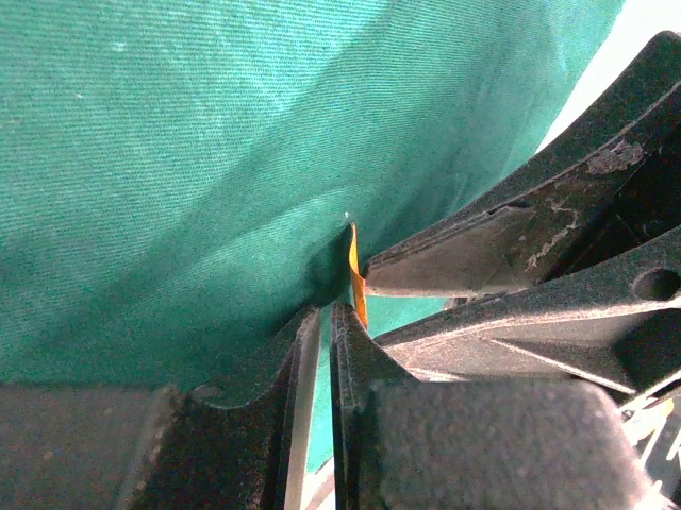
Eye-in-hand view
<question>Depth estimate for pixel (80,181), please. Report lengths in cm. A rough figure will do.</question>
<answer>7 cm.</answer>
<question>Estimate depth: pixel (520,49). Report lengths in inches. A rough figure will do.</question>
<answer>6 in.</answer>
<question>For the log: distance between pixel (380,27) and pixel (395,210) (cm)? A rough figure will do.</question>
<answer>7 cm.</answer>
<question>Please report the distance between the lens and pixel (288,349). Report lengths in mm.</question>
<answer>98 mm.</answer>
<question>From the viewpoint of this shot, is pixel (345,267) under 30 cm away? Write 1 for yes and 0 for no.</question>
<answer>1</answer>
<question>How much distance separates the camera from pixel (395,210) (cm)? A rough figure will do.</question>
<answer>15 cm.</answer>
